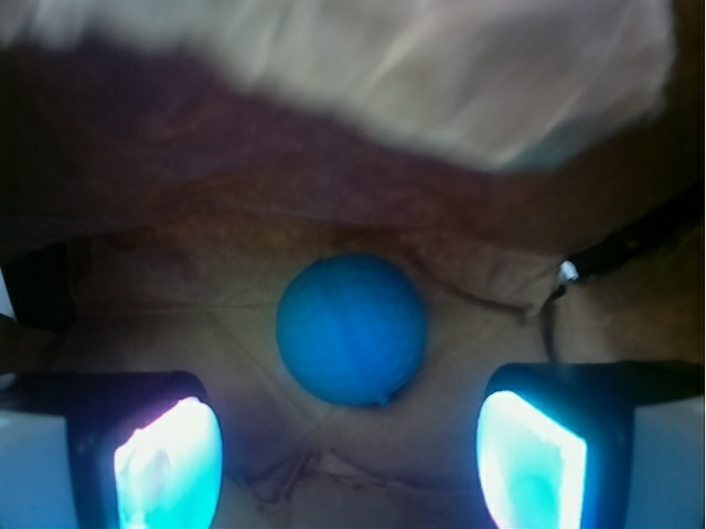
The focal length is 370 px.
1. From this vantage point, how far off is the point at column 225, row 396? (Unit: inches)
4 inches.
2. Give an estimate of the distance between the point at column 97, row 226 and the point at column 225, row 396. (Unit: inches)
2 inches.
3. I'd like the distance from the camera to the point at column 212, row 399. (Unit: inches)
4 inches.
